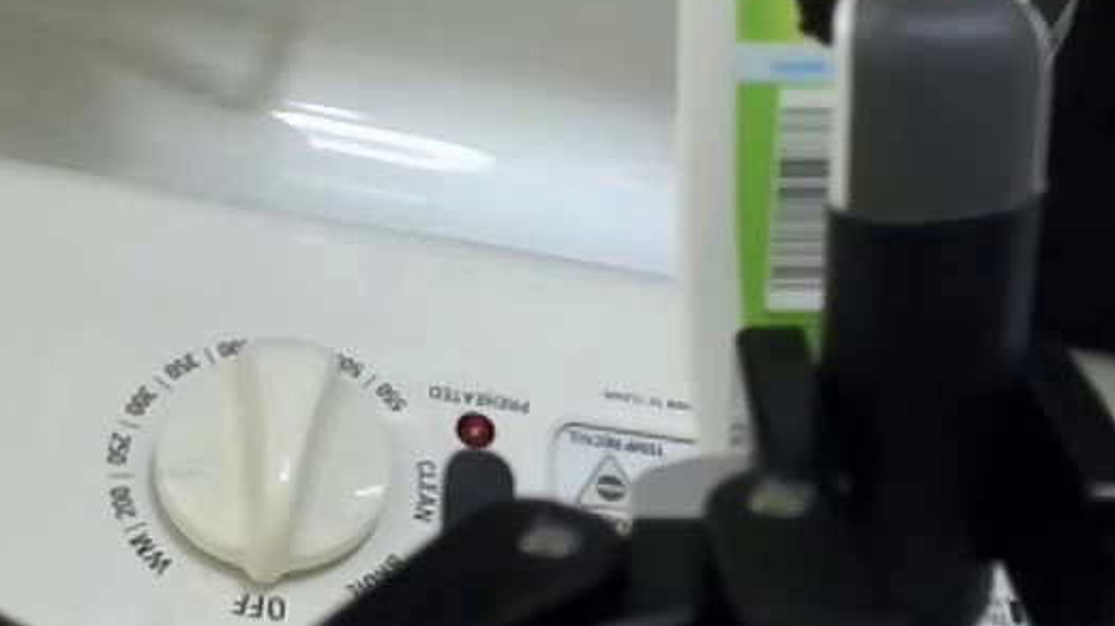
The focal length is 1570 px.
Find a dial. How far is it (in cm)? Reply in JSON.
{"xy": [269, 461], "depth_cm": 31.5}
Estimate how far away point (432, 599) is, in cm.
11.2
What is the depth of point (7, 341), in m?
0.344
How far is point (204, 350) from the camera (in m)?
0.357
